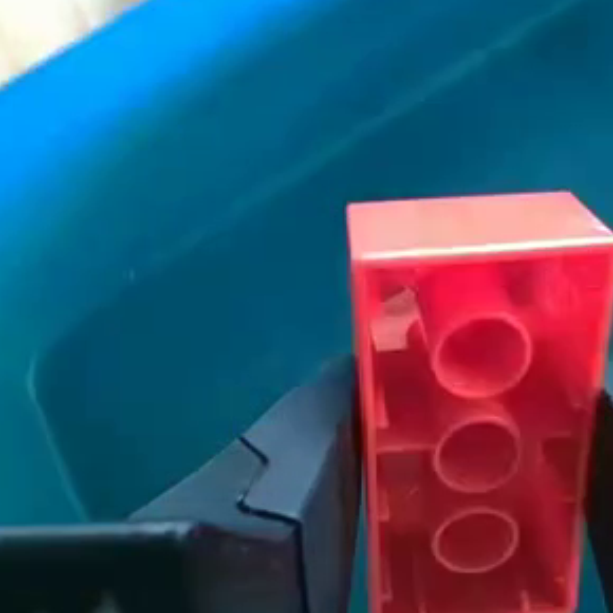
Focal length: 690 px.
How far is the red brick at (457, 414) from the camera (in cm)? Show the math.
Physical size ≈ 3.0 cm
Edge pixels: (360, 420), (596, 406)
Size in pixels = sqrt((596 - 360)^2 + (420 - 406)^2) = 236 px
Depth = focal length * physical size / size in pixels = 690 * 3.0 / 236 = 8.8 cm
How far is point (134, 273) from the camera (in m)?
0.183
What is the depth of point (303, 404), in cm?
8.5
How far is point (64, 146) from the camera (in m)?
0.144
